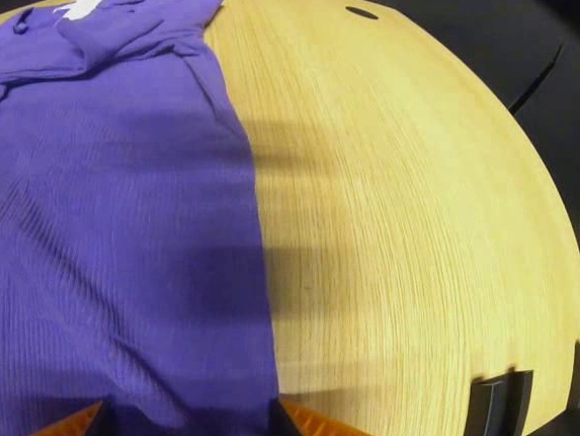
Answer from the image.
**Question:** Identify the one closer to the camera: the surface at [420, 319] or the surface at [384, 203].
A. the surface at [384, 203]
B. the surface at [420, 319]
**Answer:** B. the surface at [420, 319]

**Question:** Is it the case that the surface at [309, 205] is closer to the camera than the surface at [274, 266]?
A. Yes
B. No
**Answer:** B. No

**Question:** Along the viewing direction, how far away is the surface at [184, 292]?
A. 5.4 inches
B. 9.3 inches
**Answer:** A. 5.4 inches

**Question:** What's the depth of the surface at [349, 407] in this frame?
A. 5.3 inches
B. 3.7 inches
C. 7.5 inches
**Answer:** A. 5.3 inches

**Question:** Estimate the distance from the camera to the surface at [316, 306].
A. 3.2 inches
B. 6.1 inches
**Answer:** B. 6.1 inches

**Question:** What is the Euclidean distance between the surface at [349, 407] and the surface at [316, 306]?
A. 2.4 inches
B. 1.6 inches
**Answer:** A. 2.4 inches

